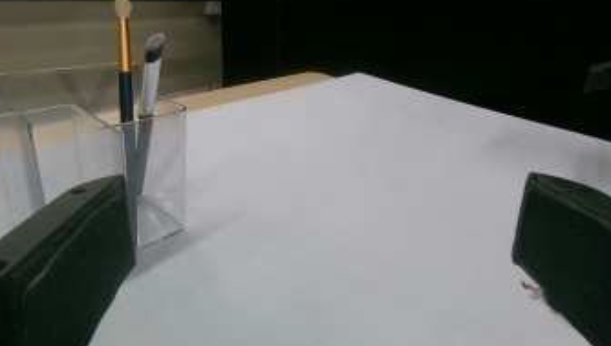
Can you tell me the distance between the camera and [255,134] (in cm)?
42.3

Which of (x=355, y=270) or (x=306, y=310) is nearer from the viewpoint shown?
(x=306, y=310)

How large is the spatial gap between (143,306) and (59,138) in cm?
9.5

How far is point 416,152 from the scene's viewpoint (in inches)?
17.15

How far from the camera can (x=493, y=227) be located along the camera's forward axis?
1.059 ft

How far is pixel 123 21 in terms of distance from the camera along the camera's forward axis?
242 mm

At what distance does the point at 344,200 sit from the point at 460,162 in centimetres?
16.8

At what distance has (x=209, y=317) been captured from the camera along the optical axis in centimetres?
20.5

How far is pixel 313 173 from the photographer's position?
0.362m

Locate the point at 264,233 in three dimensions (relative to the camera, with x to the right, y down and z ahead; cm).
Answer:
(-2.9, 4.2, 27.4)

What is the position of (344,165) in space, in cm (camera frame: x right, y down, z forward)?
(3.7, -0.7, 38.6)

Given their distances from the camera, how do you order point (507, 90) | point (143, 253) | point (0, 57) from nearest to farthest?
point (143, 253) → point (507, 90) → point (0, 57)

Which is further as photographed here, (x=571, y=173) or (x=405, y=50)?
(x=405, y=50)

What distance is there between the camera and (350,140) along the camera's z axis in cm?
44.3

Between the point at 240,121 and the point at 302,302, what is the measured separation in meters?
0.270

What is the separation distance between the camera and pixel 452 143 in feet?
1.545

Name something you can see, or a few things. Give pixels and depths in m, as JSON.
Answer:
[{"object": "grey brush", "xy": [147, 81], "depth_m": 0.186}, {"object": "gold-handled brush", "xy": [123, 52], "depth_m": 0.241}]

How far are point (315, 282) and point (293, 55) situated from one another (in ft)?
4.773
